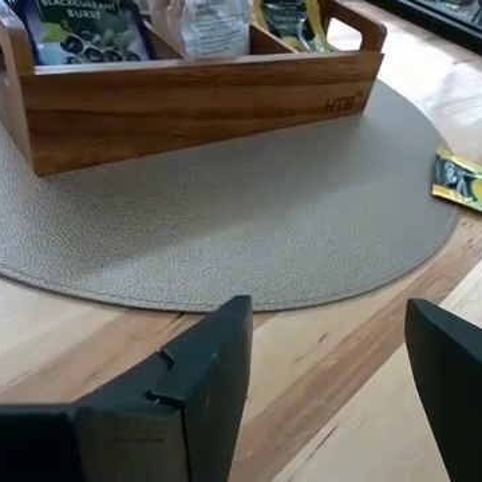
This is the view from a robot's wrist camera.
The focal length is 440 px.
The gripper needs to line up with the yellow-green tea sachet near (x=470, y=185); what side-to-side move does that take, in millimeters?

105 right

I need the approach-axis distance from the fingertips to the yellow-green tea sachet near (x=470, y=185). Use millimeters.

192

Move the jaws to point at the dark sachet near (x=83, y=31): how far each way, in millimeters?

121 left, then 83 up

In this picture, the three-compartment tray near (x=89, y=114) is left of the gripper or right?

left

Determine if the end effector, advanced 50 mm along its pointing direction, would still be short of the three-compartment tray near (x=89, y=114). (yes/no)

Yes.

